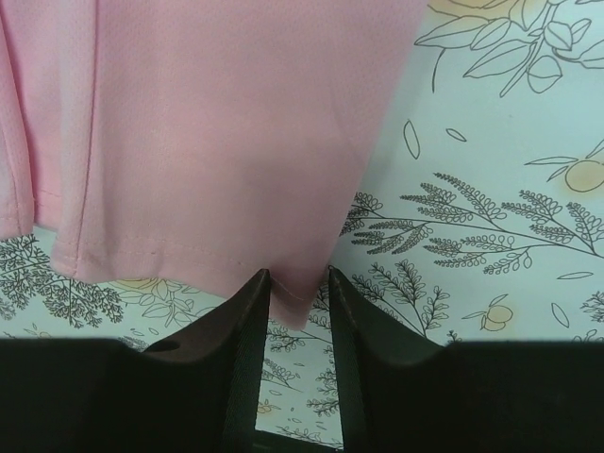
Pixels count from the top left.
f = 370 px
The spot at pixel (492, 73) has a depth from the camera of 10.7 cm.
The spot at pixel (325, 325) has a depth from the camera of 16.5 cm.
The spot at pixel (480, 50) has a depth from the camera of 10.5 cm.
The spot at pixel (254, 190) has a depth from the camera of 13.4 cm.
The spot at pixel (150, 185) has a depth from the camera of 13.7 cm.
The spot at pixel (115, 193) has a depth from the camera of 13.6 cm.
